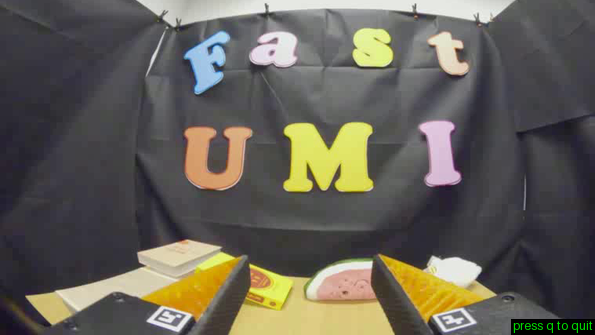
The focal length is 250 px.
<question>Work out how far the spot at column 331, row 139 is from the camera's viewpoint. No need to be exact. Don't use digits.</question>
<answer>thirty-nine inches</answer>
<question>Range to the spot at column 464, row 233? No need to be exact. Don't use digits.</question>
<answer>thirty-three inches</answer>
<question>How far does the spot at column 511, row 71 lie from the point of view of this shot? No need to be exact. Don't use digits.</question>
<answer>thirty-one inches</answer>
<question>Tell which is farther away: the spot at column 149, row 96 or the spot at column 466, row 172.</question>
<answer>the spot at column 149, row 96</answer>
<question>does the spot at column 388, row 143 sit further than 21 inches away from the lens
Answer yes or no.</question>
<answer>yes</answer>
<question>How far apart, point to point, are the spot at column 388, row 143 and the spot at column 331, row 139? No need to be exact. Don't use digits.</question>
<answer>nine inches</answer>
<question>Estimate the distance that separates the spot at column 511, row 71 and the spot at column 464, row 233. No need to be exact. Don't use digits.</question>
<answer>thirty-five inches</answer>
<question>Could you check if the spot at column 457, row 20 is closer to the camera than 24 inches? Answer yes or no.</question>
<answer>no</answer>
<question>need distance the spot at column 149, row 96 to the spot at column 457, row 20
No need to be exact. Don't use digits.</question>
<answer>seventy inches</answer>
